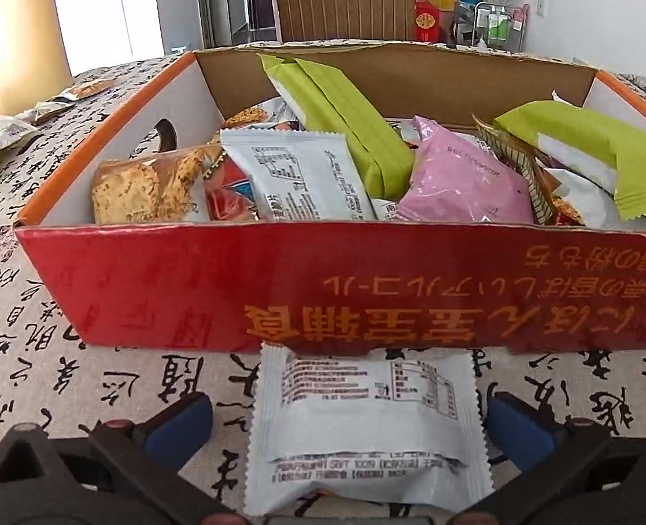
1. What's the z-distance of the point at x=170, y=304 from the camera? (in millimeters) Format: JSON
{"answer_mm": 150}
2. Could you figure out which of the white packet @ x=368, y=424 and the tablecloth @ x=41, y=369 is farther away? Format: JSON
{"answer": "tablecloth"}
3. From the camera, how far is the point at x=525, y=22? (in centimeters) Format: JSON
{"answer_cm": 162.0}
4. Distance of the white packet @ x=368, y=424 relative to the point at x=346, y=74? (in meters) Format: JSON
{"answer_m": 0.263}
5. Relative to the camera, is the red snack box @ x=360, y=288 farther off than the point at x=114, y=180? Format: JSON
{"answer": false}
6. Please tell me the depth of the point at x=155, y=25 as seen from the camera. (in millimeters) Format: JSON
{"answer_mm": 2270}
